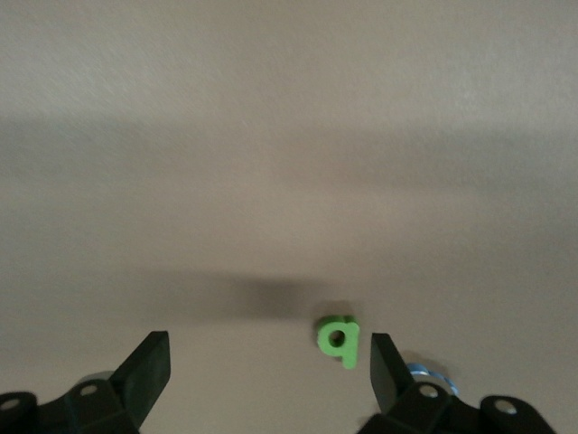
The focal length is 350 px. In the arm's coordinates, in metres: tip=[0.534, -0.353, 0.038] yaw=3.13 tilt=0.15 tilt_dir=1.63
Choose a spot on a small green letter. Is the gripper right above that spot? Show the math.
Small green letter: pixel (338, 332)
Where the gripper would land: (273, 306)
Gap right in the image: about 0.038 m
Gap up in the image: about -0.018 m
Image right, in the arm's axes = (cos(yaw), sin(yaw)) = (cos(3.13), sin(3.13)) = (-1.000, 0.012)
Image up, in the arm's axes = (-sin(yaw), cos(yaw)) = (-0.012, -1.000)
Move = gap right * image right + gap up * image up = 0.038 * (-1.000, 0.012) + (-0.018) * (-0.012, -1.000) = (-0.038, 0.018) m
Target = tip + move = (0.534, -0.353) + (-0.038, 0.018) = (0.496, -0.335) m
Length of the move = sqrt((-0.038)^2 + 0.018^2) = 0.042 m
Lined up (within 0.02 m)? 0.042 >= 0.02, so no
